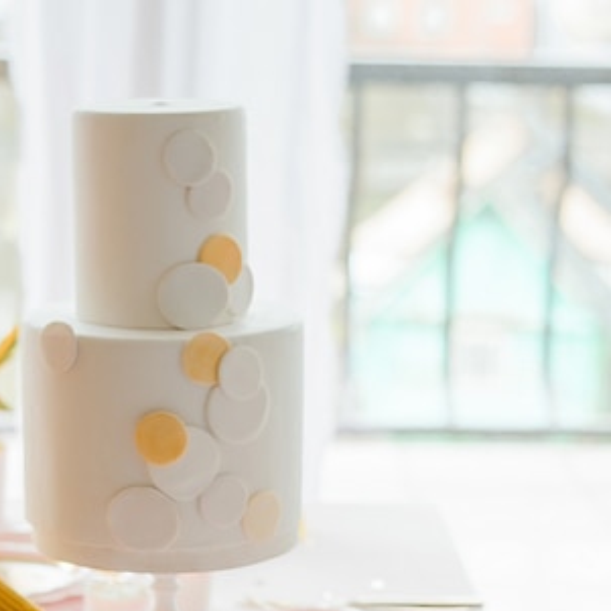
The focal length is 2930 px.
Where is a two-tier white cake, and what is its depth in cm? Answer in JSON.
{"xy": [161, 358], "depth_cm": 197.0}
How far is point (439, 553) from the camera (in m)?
2.495
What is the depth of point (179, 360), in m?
1.972
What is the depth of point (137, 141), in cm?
200.0
